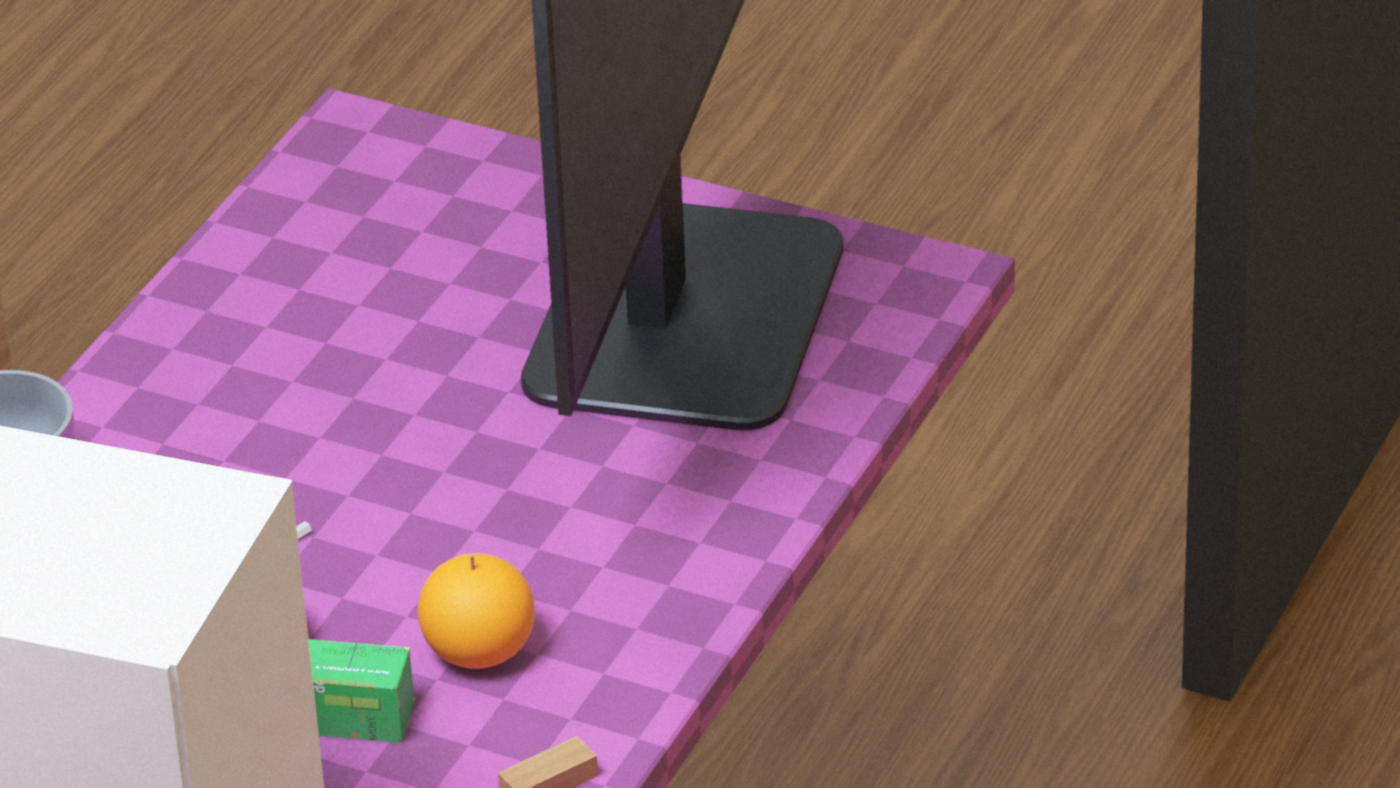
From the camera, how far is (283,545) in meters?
2.72

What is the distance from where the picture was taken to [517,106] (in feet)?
16.52

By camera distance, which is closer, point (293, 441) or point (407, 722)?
point (407, 722)

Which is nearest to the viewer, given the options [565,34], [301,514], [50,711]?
[50,711]

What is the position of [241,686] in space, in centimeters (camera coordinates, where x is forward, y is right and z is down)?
(269.8, -24.0, 15.3)

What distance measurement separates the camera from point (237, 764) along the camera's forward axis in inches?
106.78

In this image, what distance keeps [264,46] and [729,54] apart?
46.6cm

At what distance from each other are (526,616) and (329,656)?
0.388 ft

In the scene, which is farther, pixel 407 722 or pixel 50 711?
pixel 407 722

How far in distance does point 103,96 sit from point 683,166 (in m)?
0.59

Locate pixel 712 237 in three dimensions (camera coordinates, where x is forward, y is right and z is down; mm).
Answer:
(3338, 8, -102)

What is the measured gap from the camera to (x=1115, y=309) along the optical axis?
186.69 inches

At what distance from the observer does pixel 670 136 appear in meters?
3.16

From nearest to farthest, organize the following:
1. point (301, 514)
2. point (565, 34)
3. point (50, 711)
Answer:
point (50, 711)
point (565, 34)
point (301, 514)

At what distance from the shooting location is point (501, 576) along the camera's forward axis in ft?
9.82

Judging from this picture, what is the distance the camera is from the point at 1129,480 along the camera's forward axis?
454.3cm

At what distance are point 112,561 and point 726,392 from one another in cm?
63.2

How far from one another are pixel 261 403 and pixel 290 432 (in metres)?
0.04

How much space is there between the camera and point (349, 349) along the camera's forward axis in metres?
3.27

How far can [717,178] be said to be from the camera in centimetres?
492.9

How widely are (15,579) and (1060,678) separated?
1.80 meters

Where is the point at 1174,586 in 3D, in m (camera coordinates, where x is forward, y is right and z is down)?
(4.426, 0.408, 0.166)

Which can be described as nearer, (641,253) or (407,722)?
(407,722)
